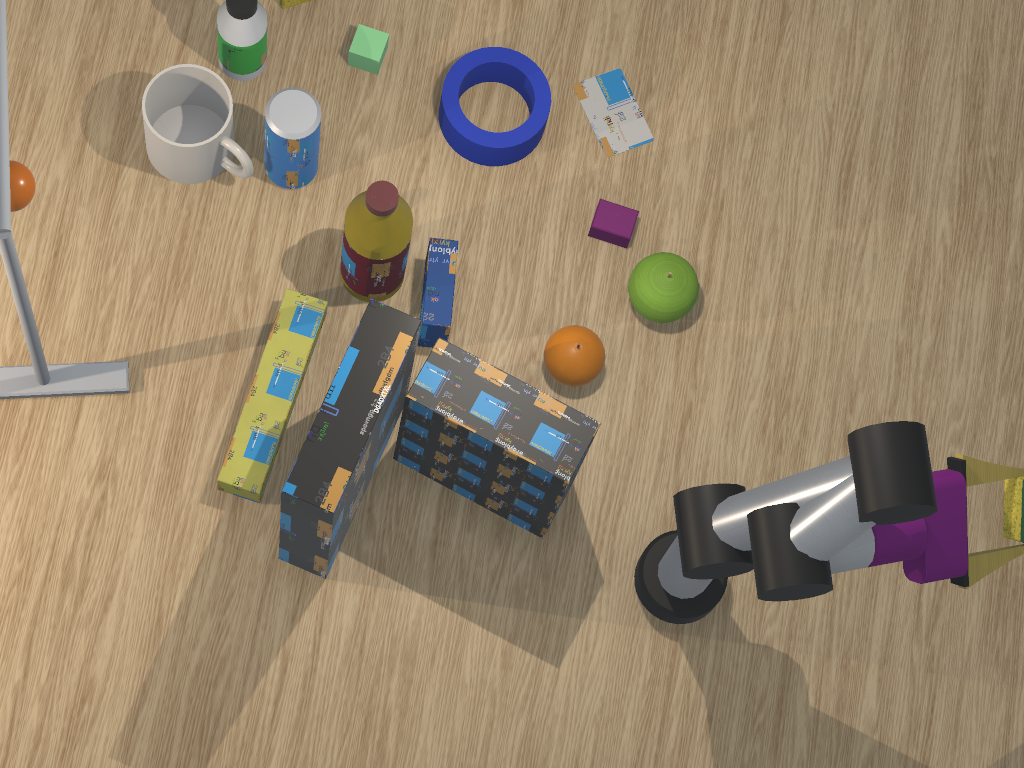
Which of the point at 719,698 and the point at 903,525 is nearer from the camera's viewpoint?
the point at 903,525

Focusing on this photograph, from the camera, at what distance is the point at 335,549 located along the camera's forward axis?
228.2 centimetres

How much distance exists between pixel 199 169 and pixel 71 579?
1.369 ft

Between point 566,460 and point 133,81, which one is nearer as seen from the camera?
point 566,460

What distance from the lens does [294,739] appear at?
2.276m

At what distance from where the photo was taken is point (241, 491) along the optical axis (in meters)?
2.317

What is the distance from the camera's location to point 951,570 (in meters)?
2.148

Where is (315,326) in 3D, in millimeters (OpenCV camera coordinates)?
(-188, -55, 2359)

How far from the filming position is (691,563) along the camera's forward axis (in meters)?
2.142

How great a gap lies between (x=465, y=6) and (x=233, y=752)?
794 millimetres

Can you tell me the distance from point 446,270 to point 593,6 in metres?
0.360

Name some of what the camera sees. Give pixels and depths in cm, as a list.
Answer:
- bottle (242, 38): 237.5 cm
- box (347, 438): 210.6 cm

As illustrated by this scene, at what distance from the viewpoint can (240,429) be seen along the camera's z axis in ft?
7.616

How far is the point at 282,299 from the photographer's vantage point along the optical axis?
2.364 meters

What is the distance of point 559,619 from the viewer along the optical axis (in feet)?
7.660

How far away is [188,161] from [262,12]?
0.161 metres

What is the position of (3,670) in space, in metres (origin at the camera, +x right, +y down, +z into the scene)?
(-0.469, 0.264, 2.268)

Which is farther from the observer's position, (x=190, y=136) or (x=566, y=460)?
(x=190, y=136)
